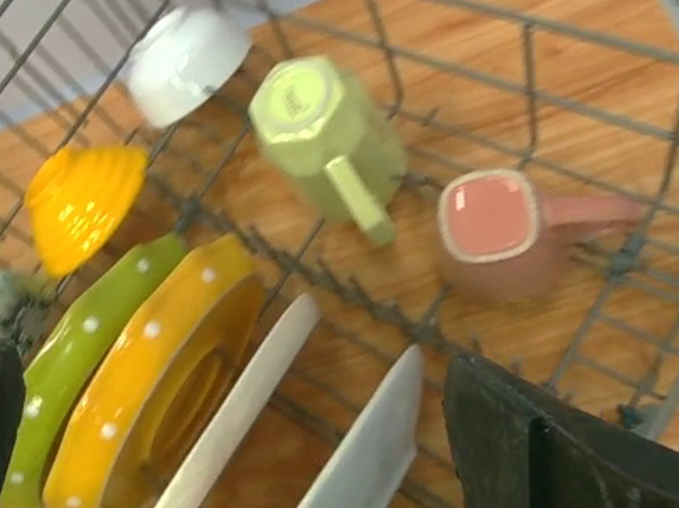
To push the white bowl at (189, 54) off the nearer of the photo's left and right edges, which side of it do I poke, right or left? Right.
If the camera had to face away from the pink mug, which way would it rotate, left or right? Left.
